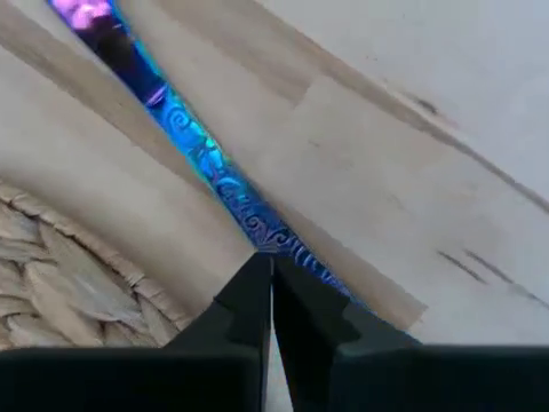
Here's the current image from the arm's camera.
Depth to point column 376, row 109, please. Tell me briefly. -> Maybe 11.1 cm.
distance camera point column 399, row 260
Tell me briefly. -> The depth is 11.7 cm.
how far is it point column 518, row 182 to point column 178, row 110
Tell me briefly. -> Close to 10.1 cm.
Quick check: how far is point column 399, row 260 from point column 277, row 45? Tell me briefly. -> 7.4 cm or so.
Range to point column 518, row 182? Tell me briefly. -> It's roughly 11.1 cm from the lens.
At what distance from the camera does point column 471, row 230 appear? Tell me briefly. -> Roughly 11.4 cm.
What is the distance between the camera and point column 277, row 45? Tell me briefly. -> Around 11.1 cm.
